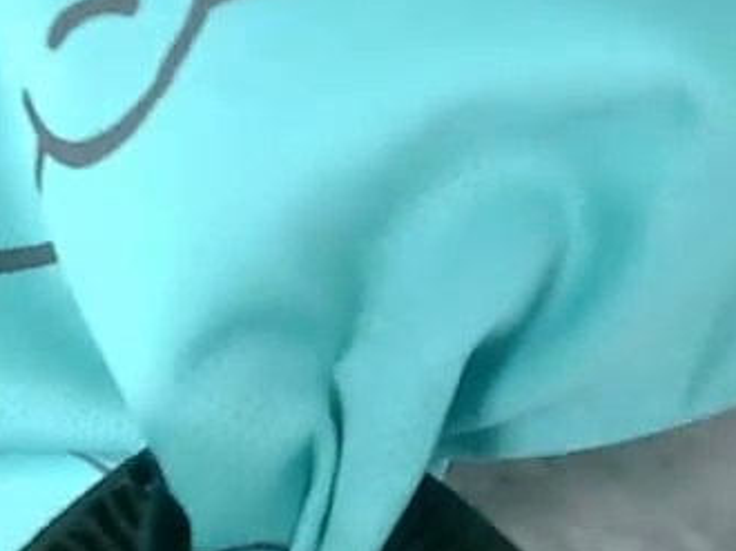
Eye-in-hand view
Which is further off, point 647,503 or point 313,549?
point 647,503

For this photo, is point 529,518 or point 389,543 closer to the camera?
point 389,543

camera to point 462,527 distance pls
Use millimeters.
115 mm

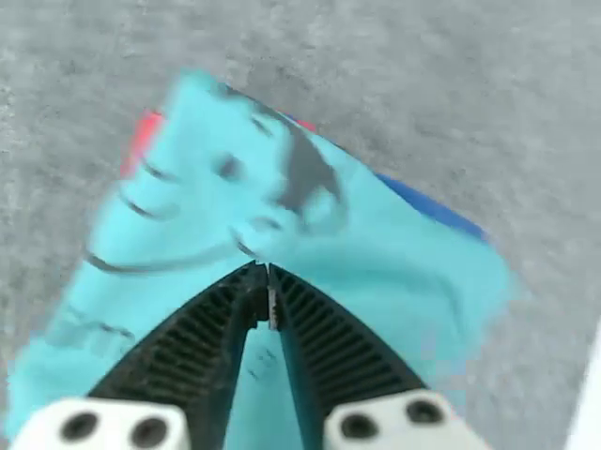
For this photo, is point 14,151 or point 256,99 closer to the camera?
point 14,151

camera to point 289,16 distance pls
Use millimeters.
223 mm

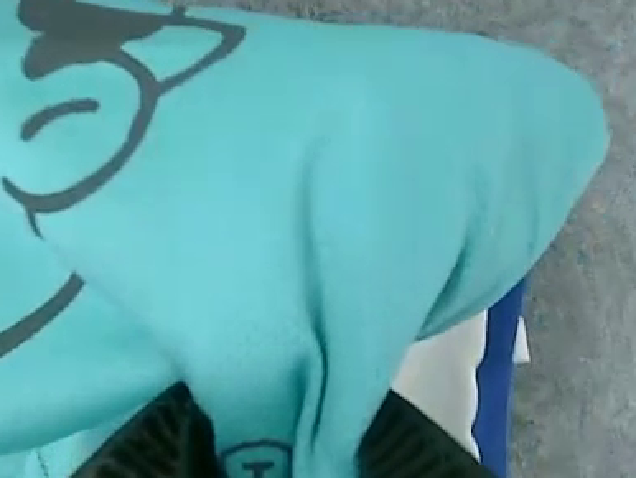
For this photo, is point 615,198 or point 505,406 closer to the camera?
point 505,406

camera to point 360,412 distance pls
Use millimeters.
117 mm

